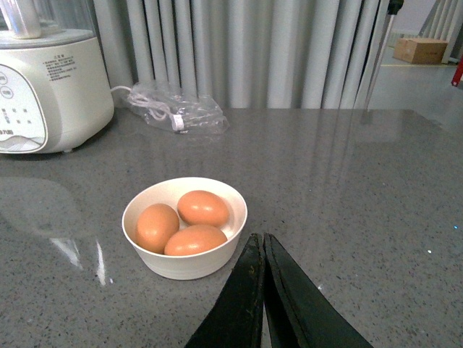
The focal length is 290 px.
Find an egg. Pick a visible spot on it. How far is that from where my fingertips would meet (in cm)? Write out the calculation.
Where the fingertips would meet: pixel (254, 242), depth ≈ 10.0 cm
Egg: pixel (193, 239), depth ≈ 24.9 cm
Forward = object depth - fingertip depth = 24.9 - 10.0 = 14.9 cm
Right of the fingertips ≈ -4.1 cm
Down from the fingertips ≈ 3.1 cm
Straight-line distance = sqrt(forward^2 + right^2 + down^2) = sqrt(14.9^2 + (-4.1)^2 + 3.1^2) = 15.8 cm
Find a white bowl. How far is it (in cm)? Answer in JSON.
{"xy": [197, 266], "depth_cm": 24.4}
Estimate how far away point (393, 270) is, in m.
0.278
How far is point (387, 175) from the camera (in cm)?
42.5
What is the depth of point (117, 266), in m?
0.281
